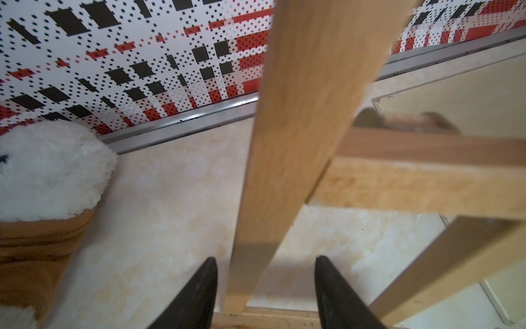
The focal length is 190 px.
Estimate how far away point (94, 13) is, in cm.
18.1
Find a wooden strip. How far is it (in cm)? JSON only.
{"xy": [479, 246], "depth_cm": 6.9}
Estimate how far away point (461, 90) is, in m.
0.319
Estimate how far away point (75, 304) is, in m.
0.211
